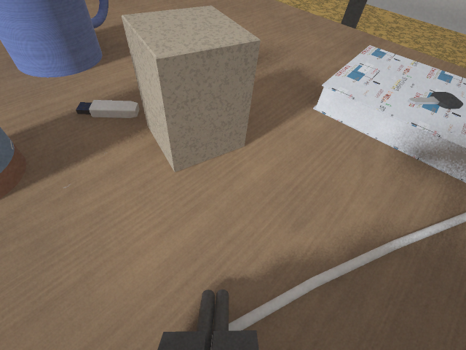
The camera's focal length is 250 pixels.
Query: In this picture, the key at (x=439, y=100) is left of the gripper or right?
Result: right
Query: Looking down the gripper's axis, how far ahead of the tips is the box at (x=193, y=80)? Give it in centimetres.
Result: approximately 3.2 cm
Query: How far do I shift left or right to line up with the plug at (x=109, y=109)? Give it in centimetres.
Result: 9.8 cm left
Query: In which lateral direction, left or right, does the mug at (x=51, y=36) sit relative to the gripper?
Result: left
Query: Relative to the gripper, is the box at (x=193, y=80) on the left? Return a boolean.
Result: true
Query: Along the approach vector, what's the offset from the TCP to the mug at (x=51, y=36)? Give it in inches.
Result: approximately 5.4 in
